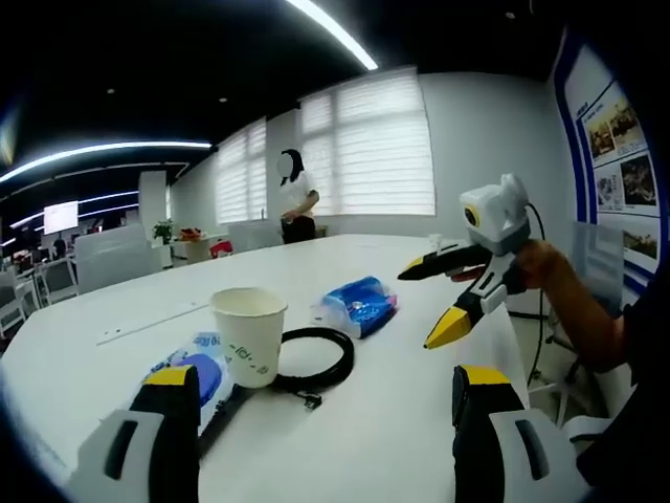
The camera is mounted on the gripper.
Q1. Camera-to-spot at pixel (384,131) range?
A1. 2.07 meters

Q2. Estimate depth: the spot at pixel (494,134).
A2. 1.42 meters

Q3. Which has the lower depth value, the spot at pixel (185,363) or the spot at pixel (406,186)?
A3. The spot at pixel (185,363)

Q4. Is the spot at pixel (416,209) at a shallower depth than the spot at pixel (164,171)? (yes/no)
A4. Yes

